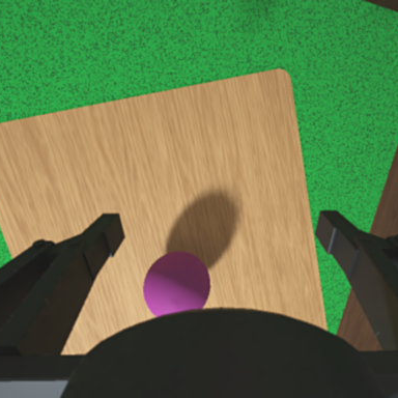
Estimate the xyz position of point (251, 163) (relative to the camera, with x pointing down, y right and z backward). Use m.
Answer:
(-0.042, 0.064, -0.265)

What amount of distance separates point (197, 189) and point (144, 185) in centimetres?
6.2

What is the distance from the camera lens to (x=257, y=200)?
0.271m

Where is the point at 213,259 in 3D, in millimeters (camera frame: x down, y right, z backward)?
(78, 21, -283)

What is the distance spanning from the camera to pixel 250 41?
245 mm

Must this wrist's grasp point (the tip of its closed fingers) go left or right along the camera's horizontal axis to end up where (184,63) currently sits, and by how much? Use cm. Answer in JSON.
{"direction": "left", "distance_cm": 2.7}

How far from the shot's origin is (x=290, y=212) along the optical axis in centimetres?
27.3

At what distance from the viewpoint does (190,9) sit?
24.2 cm

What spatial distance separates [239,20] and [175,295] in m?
0.295

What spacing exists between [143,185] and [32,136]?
0.128m

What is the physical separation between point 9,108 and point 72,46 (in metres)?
0.094

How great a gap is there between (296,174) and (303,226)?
6.7 centimetres

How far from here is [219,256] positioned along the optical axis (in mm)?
282

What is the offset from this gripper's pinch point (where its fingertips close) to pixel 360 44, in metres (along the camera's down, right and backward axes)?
(-0.194, 0.177, -0.118)

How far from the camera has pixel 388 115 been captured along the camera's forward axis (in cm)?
25.5

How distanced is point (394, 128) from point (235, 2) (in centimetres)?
23.8

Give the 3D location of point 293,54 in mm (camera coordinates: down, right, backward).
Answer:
(-164, 109, -247)

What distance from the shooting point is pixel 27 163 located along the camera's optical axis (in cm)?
26.7

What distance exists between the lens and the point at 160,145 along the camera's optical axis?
26.3 cm

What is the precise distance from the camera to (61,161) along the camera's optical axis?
0.267 metres
